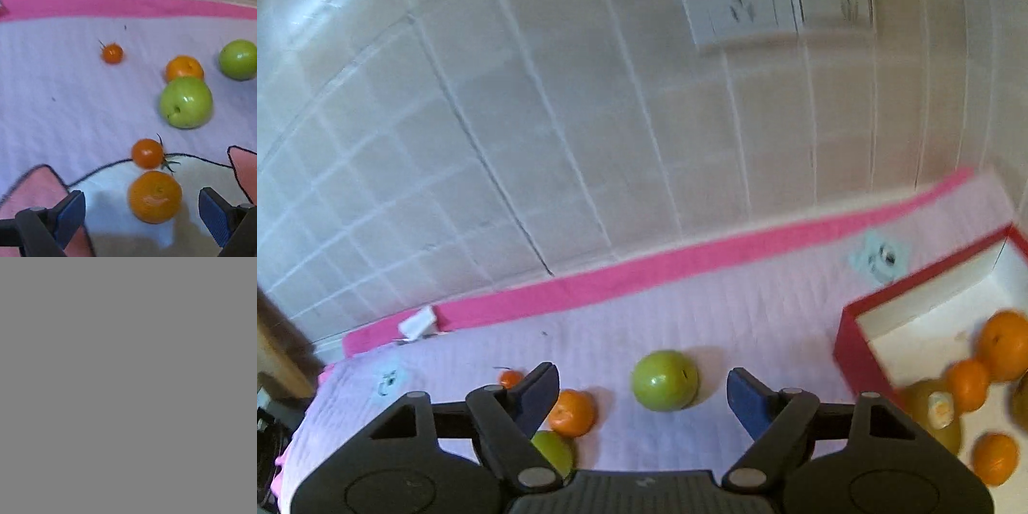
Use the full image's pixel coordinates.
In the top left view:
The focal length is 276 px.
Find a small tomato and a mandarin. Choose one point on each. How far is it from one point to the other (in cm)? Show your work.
Small tomato: at (147, 153), depth ≈ 20.7 cm
Mandarin: at (154, 196), depth ≈ 17.8 cm
Gap across the image ≈ 2.6 cm
Depth gap = 20.7 - 17.8 = 2.9 cm
Distance = √(gap across the image² + depth gap²) = √(2.6² + 2.9²) = 3.9 cm
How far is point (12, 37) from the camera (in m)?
0.279
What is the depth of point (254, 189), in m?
0.238
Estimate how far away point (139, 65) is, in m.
0.303
